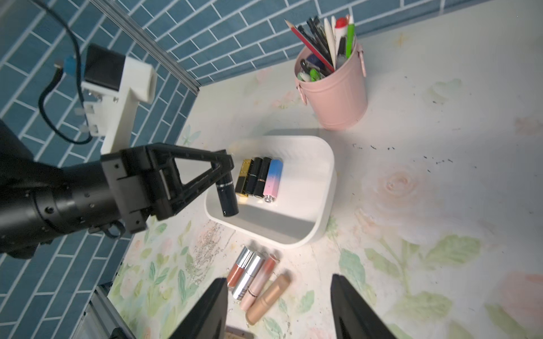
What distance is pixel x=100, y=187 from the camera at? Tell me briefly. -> Looking through the camera, pixel x=100, y=187 is about 15.7 cm away.
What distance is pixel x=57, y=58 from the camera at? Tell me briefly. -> Looking through the camera, pixel x=57, y=58 is about 49.2 cm away.
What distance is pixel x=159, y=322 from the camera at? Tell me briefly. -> Looking through the camera, pixel x=159, y=322 is about 41.2 cm away.
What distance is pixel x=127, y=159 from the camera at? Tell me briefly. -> Looking through the camera, pixel x=127, y=159 is about 15.6 cm away.
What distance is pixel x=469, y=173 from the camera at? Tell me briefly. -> Looking through the camera, pixel x=469, y=173 is about 24.1 cm away.
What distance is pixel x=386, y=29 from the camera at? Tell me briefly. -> Looking through the camera, pixel x=386, y=29 is about 40.9 cm away.
